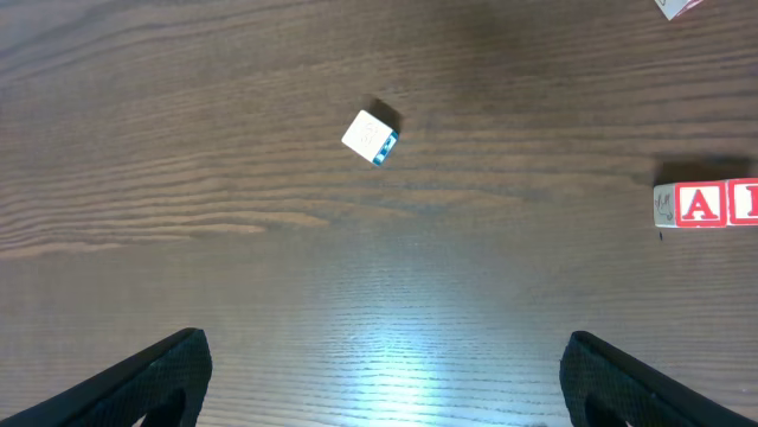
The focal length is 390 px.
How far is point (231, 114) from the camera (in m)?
0.355
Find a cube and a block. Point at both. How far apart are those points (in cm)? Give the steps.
Cube: pixel (688, 202), depth ~ 24.9 cm
Block: pixel (370, 136), depth ~ 29.6 cm
Offset across the image ~ 21.6 cm
Depth offset = 29.6 - 24.9 = 4.7 cm
Straight-line distance = sqrt(offset across the image**2 + depth offset**2) = sqrt(21.6**2 + 4.7**2) = 22.1 cm
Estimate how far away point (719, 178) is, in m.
0.275
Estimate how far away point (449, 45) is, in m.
0.314
